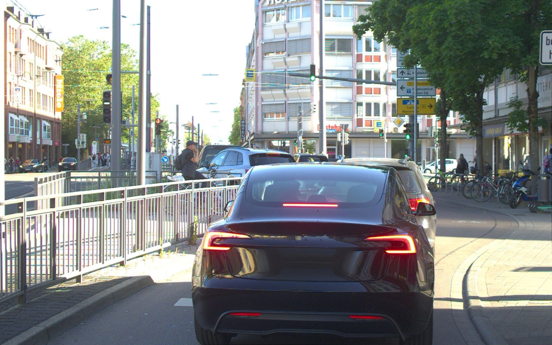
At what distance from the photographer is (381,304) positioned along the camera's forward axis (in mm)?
6809

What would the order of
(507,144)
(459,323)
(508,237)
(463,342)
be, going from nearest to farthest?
(463,342) → (459,323) → (508,237) → (507,144)

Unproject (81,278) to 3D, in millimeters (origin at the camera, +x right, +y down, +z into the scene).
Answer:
(-1980, 1121, 10145)

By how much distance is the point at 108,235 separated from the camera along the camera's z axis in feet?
35.9

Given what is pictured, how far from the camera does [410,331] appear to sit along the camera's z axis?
689cm

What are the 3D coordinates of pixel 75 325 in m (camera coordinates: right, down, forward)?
(-1.70, 1.33, 8.40)

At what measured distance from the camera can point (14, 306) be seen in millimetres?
9014

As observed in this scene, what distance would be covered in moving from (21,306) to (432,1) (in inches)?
1107

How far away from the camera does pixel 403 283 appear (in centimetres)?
688

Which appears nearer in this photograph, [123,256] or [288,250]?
[288,250]

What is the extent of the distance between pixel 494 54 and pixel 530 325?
19518mm

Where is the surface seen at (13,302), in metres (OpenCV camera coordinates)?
(-2.23, 1.14, 8.43)

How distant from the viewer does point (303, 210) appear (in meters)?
7.25

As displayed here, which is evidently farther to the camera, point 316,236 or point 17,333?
point 17,333

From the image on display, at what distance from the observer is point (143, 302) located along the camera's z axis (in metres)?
10.1

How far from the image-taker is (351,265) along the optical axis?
6.82 m

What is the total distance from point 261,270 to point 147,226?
18.8 ft

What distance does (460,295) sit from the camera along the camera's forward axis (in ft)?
35.3

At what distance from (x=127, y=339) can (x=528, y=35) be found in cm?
2299

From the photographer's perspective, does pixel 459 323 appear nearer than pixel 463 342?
No

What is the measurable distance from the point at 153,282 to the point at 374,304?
463 cm

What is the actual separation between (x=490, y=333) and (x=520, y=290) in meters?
2.66

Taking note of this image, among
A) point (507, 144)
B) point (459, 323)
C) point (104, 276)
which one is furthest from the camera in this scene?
point (507, 144)
